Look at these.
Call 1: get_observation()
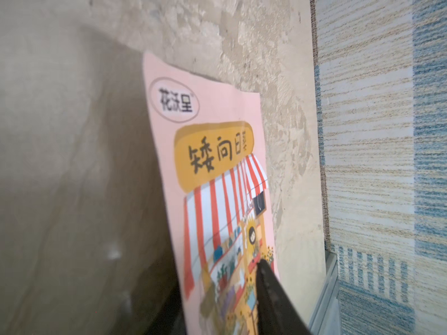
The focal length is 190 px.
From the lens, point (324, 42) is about 291 millimeters away.
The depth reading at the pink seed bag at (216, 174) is 84 millimeters.
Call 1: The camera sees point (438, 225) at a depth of 239 millimeters.
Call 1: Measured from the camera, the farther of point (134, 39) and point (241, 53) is point (241, 53).
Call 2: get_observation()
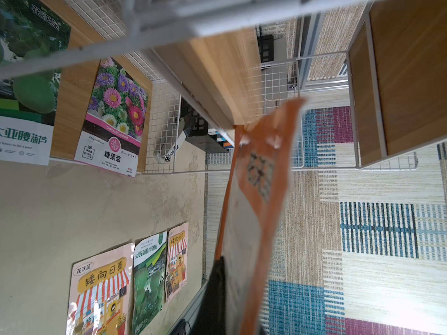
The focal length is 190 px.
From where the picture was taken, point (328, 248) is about 657 millimeters away.
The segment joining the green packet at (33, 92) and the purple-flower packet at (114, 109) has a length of 114 millimeters.
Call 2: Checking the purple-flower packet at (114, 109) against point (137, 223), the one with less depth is the purple-flower packet at (114, 109).
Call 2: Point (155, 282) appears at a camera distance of 441 millimeters.
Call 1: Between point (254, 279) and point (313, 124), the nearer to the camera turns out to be point (254, 279).
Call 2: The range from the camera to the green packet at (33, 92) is 215 millimeters.
